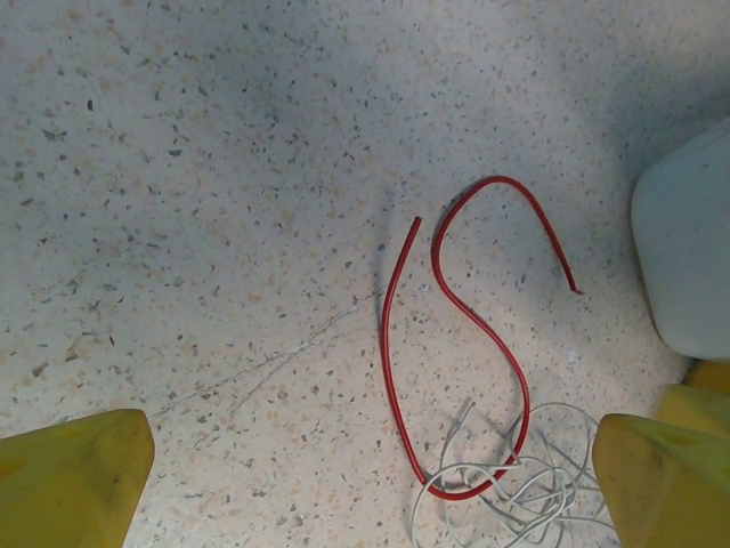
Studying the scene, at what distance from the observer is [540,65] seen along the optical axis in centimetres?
25.9

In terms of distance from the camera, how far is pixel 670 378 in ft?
1.07

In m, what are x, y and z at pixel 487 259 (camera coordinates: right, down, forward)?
(0.064, -0.007, 0.233)

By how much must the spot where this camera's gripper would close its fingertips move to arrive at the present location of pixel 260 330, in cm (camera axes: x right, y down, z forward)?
(-4.1, -1.2, 7.7)

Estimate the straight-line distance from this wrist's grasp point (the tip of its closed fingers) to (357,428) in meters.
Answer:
0.10

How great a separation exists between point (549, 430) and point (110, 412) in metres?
0.24

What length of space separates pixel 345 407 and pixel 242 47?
0.491 ft

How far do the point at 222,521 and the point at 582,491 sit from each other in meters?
0.22

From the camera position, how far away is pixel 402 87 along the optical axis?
0.21 m

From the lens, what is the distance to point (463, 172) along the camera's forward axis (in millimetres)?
226

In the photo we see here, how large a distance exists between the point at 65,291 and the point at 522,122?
23.3 cm

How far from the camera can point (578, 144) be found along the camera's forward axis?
27.6cm

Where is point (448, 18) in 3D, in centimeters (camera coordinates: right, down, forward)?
(4.3, -12.9, 22.3)

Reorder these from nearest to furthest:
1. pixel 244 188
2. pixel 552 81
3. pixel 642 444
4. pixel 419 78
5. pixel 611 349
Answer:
pixel 642 444, pixel 244 188, pixel 419 78, pixel 552 81, pixel 611 349

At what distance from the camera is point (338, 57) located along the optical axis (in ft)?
0.62

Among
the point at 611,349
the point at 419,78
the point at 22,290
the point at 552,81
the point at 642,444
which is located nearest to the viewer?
the point at 642,444

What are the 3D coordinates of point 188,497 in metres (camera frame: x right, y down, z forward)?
(-0.062, 0.079, 0.155)

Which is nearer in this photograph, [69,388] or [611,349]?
[69,388]

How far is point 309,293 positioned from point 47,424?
96 millimetres

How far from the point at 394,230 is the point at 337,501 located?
0.392 ft

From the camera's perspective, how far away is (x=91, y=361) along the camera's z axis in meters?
0.14

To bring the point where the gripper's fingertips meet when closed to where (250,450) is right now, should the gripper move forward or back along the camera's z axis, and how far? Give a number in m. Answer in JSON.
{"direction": "forward", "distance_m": 0.074}

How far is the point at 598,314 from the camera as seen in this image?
28.3 centimetres

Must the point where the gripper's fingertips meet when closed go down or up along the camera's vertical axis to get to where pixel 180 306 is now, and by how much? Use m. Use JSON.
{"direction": "up", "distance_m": 0.023}

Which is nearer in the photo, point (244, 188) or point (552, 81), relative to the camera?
point (244, 188)

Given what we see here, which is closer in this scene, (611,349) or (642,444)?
(642,444)

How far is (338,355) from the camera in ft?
0.61
